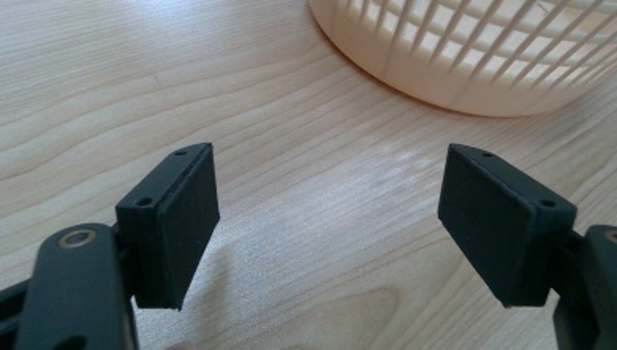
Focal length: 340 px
[request] How big is the depth gap between point (52, 108) and point (461, 213)? Roughly is fine. Tell me briefly.
[reply] 0.05 meters farther.
[request] Distance between the basket at (488, 57) and point (56, 22) please
Roughly is fine. Tell me briefly.
[reply] Roughly 0.21 meters.
[request] depth from camera for point (57, 151)
Roughly is fine. Answer in a sentence.
[reply] That's 0.14 meters.
[request] Estimate, in the real 3D scene, the distance from point (52, 108) to point (461, 213). Roughly is fine. Tell me briefly.
[reply] approx 0.17 meters
[request] I need to know: is the basket at (488, 57) over 0.08 meters from the camera? Return a boolean.
[reply] true
